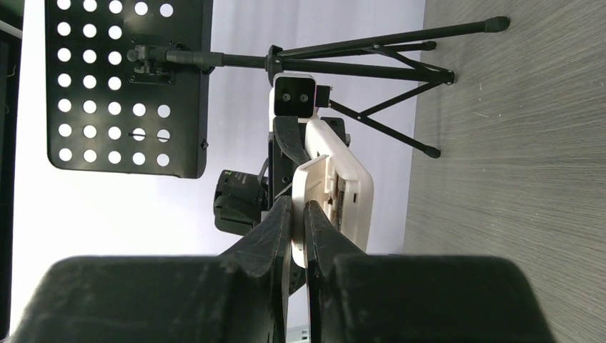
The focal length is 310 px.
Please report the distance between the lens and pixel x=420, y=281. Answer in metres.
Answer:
0.033
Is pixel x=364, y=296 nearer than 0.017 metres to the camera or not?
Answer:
No
